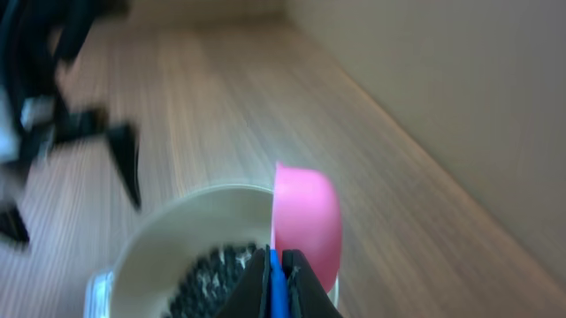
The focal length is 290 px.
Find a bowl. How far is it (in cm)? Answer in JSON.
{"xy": [221, 215], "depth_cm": 28.7}
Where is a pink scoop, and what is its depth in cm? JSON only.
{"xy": [307, 221], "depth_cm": 11.8}
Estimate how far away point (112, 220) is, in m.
0.360
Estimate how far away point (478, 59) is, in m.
0.351
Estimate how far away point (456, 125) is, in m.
0.402
